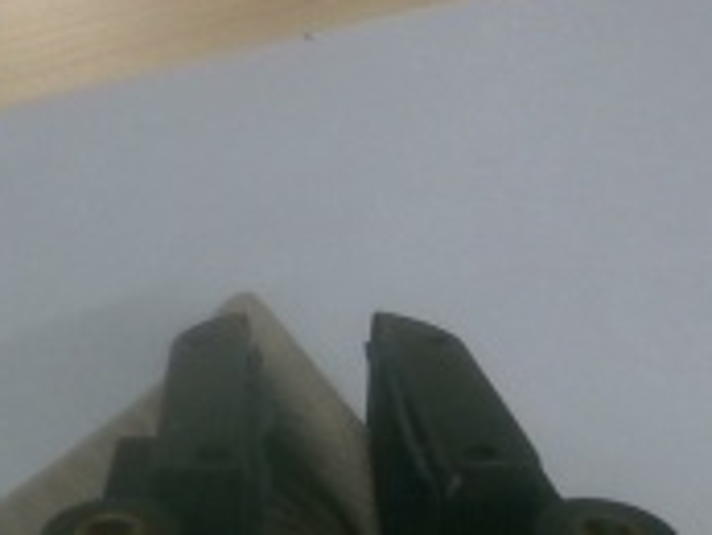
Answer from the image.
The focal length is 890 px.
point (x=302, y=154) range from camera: 161 millimetres.
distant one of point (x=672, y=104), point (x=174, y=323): Point (x=672, y=104).
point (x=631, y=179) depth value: 178 millimetres.
